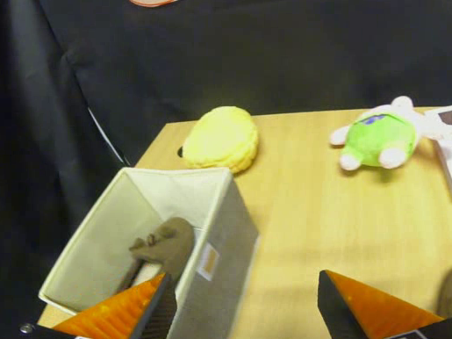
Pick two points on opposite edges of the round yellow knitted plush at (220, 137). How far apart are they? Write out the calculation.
True size: about 14.1 cm
Edges: (188, 133), (259, 143)
Apparent size = sqrt((259 - 188)^2 + (143 - 133)^2) = 72 px
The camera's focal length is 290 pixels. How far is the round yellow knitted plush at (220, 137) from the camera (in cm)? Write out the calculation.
Depth = focal length * true size / apparent size = 290 * 14.1 / 72 = 56.8 cm
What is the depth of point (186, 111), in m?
0.92
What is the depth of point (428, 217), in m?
0.39
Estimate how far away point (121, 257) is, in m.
0.40
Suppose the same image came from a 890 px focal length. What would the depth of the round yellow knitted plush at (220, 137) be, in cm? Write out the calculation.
Depth = focal length * true size / apparent size = 890 * 14.1 / 72 = 174.3 cm
